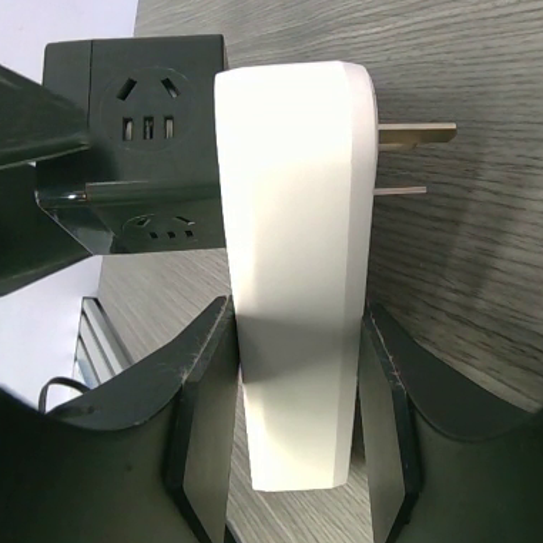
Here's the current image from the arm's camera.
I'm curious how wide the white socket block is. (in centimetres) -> About 3.0 cm.
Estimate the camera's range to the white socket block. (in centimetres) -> Close to 10.7 cm.
